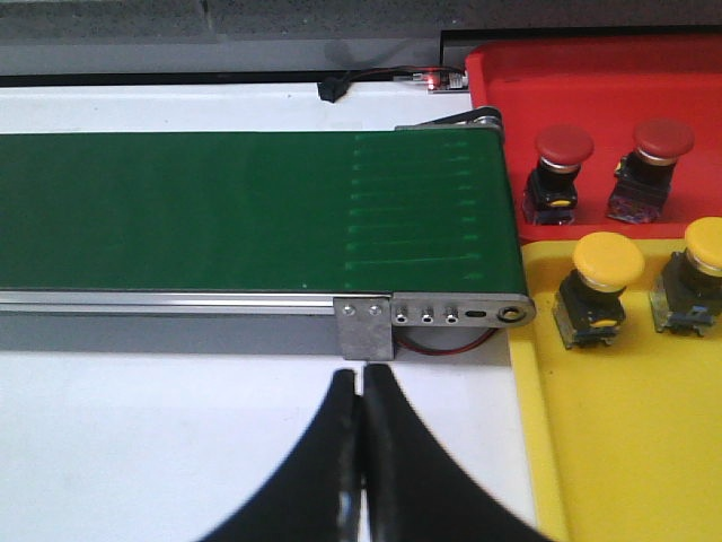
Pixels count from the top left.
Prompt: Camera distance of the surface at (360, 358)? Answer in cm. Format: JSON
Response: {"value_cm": 36}

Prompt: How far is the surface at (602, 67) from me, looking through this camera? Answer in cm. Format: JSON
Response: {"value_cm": 54}

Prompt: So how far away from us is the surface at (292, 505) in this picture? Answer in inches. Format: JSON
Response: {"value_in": 3}

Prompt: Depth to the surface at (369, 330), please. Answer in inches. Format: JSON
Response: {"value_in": 13}

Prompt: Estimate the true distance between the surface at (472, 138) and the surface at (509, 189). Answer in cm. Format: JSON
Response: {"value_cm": 5}

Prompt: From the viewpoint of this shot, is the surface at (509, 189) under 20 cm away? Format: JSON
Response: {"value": false}

